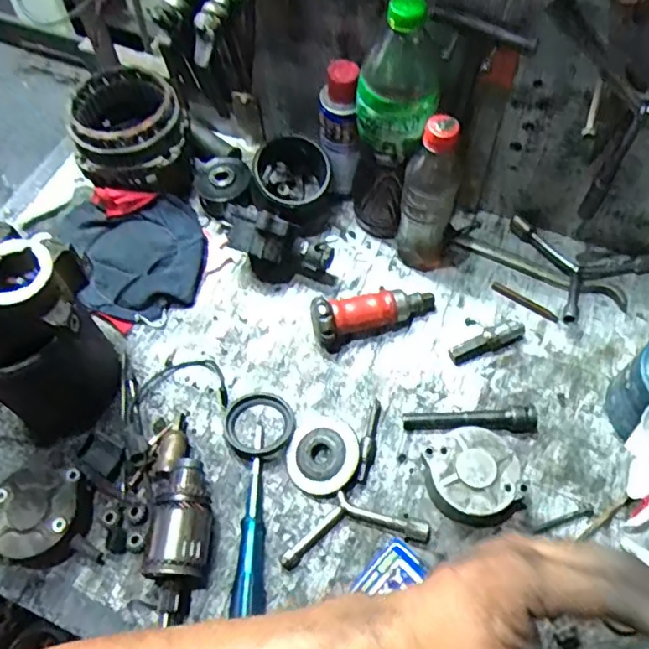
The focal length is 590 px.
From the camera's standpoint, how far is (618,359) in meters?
0.630

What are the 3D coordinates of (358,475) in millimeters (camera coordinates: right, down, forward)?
(32, 144, 563)

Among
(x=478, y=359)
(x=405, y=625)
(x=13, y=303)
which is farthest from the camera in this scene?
(x=478, y=359)

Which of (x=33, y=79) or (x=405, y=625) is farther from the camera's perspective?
(x=33, y=79)

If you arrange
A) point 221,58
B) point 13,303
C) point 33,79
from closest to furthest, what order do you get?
point 13,303
point 221,58
point 33,79

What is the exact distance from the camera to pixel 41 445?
0.587 meters

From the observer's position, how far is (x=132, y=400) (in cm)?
60.3

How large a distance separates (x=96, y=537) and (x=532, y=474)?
412 millimetres

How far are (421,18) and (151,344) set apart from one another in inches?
16.38

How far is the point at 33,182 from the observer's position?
77.7 cm

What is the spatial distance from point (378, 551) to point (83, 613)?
0.263m

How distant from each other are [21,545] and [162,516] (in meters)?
0.115

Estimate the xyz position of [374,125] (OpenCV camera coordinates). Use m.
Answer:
(0.047, -0.188, 0.560)

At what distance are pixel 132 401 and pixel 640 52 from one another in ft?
1.839

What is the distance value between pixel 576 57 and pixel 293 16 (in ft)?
0.893

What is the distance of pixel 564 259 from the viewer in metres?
0.688

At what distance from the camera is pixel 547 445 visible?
0.585 m

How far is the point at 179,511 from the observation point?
0.512 meters

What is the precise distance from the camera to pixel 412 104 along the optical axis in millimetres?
537

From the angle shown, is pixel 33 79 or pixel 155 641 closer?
pixel 155 641

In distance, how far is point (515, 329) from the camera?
629mm

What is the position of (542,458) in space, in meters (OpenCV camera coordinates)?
(0.213, 0.130, 0.579)

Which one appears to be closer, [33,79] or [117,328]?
[117,328]
